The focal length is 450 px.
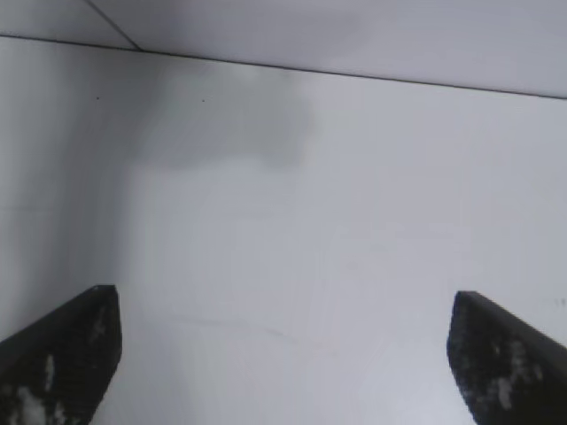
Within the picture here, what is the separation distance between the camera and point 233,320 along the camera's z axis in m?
0.310

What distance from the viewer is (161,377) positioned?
306 millimetres

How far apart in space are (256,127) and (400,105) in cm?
10.7

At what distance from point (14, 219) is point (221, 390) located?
188 millimetres

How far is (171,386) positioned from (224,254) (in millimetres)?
94

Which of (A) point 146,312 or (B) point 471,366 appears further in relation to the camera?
(A) point 146,312

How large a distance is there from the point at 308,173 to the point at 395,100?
85 millimetres

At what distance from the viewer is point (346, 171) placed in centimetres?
32.7

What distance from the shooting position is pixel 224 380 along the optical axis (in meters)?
0.306

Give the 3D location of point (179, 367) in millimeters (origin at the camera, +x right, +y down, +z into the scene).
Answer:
(-72, 111, 307)

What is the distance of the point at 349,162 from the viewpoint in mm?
328

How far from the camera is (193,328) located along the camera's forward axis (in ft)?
1.016

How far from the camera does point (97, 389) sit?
108mm

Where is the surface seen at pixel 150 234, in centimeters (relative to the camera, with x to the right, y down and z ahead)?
(-9.6, 2.2, 32.1)

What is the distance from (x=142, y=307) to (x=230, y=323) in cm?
6.2

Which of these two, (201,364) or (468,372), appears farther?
(201,364)

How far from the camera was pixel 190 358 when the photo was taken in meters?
0.308

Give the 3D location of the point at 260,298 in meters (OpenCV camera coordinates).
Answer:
(-0.018, 0.066, 0.311)

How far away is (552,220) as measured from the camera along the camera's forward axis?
0.322 m

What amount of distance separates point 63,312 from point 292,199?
0.231 metres

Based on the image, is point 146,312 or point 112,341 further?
point 146,312
